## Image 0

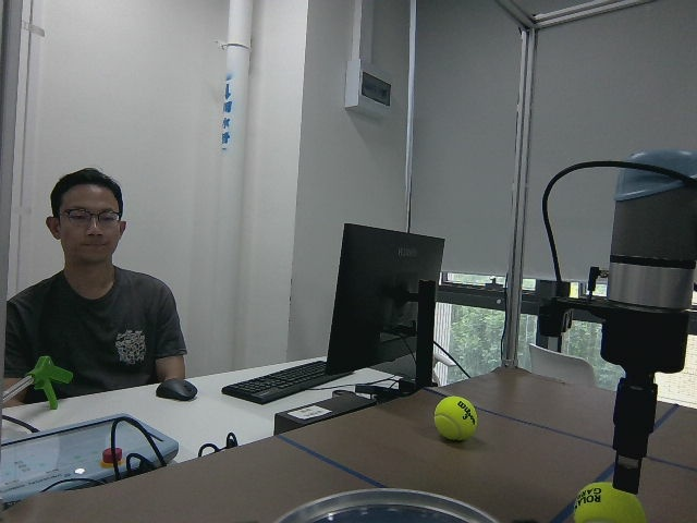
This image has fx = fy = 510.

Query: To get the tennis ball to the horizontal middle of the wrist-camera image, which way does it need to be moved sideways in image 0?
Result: left
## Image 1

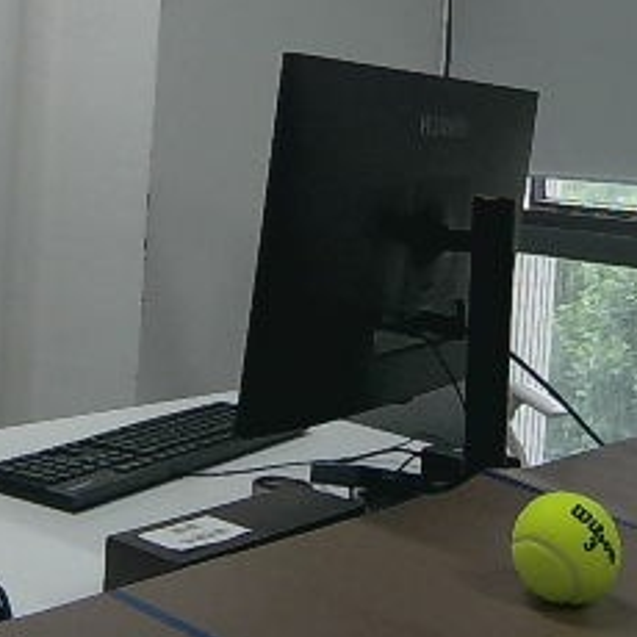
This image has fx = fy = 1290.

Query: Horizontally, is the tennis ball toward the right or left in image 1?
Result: right
